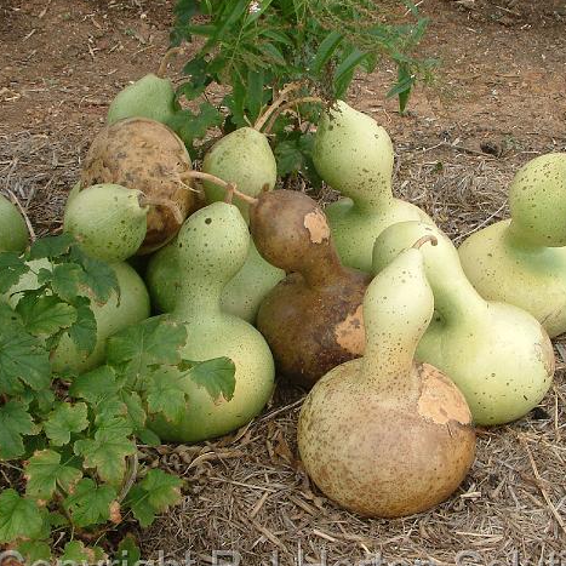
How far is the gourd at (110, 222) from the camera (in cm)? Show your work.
Endpoints: (63, 222), (146, 222)
Physical size ≈ 22.0 cm
Size in pixels = 146 − 63 = 83 px
Focal length ≈ 940 px
Depth = focal length × physical size / size in pixels = 940 × 22.0 / 83 = 249.2 cm
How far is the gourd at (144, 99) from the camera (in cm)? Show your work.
Endpoints: (108, 107), (174, 107)
Physical size ≈ 21.0 cm
Size in pixels = 174 − 108 = 66 px
Depth = focal length × physical size / size in pixels = 940 × 21.0 / 66 = 299.1 cm
